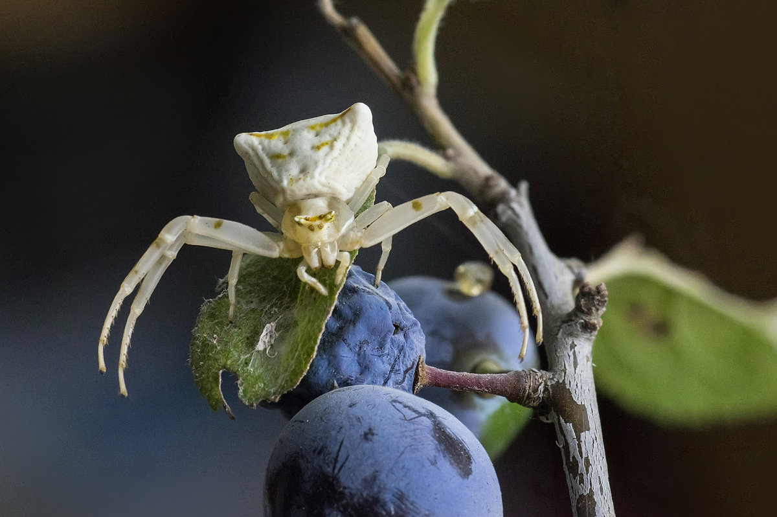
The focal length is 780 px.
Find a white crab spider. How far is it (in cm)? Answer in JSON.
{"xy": [312, 214], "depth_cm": 3.9}
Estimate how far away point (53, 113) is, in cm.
5.8
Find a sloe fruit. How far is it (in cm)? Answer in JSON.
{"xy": [362, 343], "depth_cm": 3.6}
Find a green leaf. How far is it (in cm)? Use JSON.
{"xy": [255, 319], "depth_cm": 3.7}
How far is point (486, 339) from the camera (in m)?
0.048
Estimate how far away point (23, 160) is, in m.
0.058
